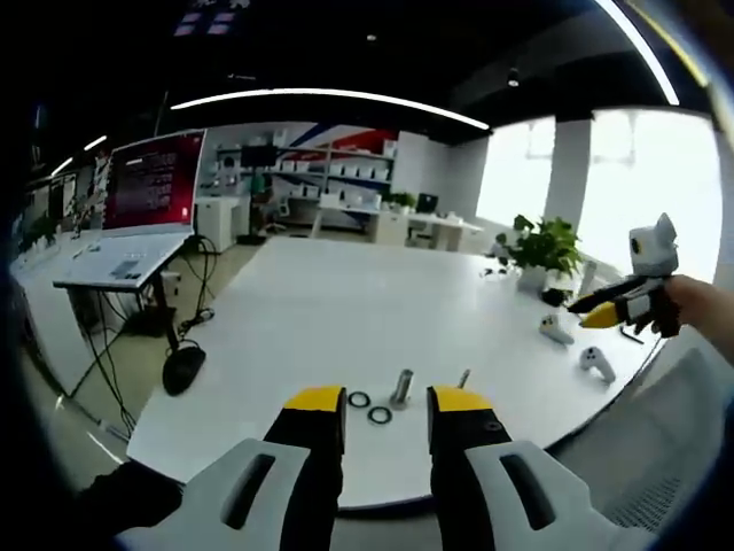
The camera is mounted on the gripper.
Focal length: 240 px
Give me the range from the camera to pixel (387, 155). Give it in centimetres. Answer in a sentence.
In camera coordinates, pixel (387, 155) has a depth of 516.2 cm.
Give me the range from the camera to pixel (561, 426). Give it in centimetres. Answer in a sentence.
In camera coordinates, pixel (561, 426) has a depth of 27.9 cm.
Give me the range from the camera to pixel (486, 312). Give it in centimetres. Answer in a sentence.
In camera coordinates, pixel (486, 312) has a depth of 68.4 cm.
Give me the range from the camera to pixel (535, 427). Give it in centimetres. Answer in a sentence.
In camera coordinates, pixel (535, 427) has a depth of 28.6 cm.
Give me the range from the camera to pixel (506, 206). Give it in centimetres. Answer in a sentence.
In camera coordinates, pixel (506, 206) has a depth of 349.2 cm.
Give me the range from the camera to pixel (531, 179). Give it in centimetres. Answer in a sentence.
In camera coordinates, pixel (531, 179) has a depth of 288.4 cm.
